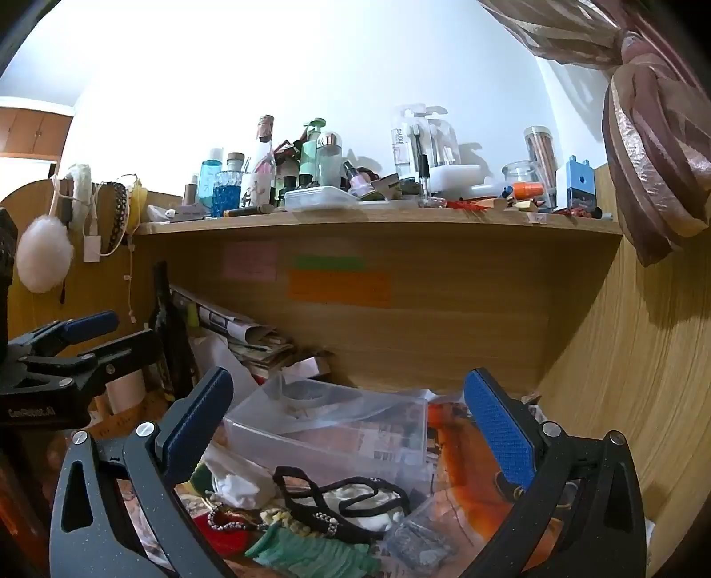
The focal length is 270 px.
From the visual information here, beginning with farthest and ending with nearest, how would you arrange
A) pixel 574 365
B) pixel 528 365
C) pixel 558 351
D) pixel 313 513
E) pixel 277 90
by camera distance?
pixel 277 90
pixel 528 365
pixel 558 351
pixel 574 365
pixel 313 513

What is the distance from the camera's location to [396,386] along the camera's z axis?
1.708 feet

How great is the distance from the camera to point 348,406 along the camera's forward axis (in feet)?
1.496

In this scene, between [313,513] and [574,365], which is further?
[574,365]

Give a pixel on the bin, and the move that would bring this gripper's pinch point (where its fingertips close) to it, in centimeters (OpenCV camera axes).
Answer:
(320,434), offset (-4.7, 19.3, 27.9)

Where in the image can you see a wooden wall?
(621, 378)

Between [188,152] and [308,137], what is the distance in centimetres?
44.2

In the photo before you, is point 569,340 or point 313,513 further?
point 569,340

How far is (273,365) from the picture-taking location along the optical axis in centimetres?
48.0

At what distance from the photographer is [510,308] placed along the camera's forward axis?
0.441 metres

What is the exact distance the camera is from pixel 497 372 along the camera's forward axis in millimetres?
460

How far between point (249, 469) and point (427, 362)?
373 mm

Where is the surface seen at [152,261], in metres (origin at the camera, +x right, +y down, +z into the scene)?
(-0.408, -0.069, 0.462)

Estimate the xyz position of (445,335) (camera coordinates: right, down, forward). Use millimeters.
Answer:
(180, 76, 483)

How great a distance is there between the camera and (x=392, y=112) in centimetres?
41.1

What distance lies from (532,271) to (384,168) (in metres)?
0.340

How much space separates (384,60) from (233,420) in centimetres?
74.3

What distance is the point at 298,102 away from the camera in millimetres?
515

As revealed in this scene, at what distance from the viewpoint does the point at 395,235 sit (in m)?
0.471
